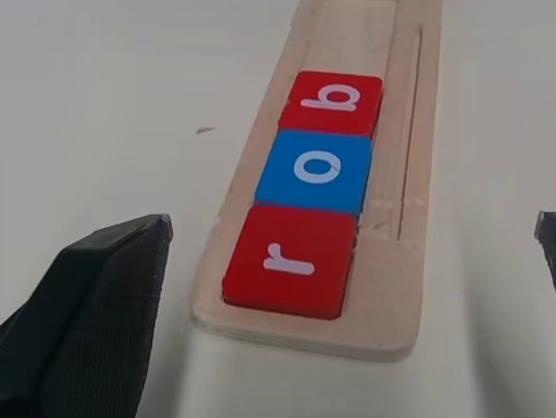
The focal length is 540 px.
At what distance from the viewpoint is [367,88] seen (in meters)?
0.182

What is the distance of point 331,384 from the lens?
0.130 metres

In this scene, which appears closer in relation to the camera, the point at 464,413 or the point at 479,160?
the point at 464,413

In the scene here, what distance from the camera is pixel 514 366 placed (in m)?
0.127

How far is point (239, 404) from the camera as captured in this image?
0.425ft

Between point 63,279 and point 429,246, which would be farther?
point 429,246

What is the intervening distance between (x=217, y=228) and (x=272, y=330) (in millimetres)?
36

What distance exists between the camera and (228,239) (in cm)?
15.2

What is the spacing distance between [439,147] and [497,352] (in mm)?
70

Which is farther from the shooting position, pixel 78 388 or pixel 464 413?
pixel 464 413

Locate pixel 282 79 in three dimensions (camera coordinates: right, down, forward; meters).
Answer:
(0.002, -0.048, 0.198)

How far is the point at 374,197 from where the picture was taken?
155mm

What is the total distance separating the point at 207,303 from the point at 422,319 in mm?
54

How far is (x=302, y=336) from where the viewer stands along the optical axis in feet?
0.436

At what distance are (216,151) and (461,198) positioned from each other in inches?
3.10

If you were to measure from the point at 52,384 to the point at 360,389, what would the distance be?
8.3 centimetres

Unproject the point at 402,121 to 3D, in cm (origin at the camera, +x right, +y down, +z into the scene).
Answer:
(4.1, -2.9, 17.6)

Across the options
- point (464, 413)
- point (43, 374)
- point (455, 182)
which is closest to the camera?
point (43, 374)

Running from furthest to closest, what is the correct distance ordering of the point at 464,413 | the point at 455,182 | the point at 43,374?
1. the point at 455,182
2. the point at 464,413
3. the point at 43,374

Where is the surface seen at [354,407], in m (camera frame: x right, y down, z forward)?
(0.018, 0.046, 0.126)

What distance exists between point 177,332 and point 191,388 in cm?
1.6

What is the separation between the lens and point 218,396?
131 mm

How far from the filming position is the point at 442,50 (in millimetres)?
203
